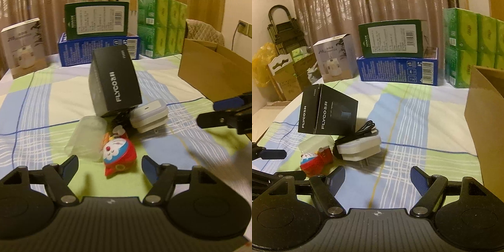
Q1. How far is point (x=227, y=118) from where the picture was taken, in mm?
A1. 130 millimetres

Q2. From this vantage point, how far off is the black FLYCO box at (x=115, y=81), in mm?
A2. 158 millimetres

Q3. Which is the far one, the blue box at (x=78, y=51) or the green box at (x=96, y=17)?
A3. the blue box

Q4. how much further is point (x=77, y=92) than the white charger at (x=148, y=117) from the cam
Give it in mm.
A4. 102 millimetres

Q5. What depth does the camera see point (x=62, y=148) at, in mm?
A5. 215 millimetres

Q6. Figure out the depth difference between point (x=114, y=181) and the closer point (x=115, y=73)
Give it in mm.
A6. 27 millimetres

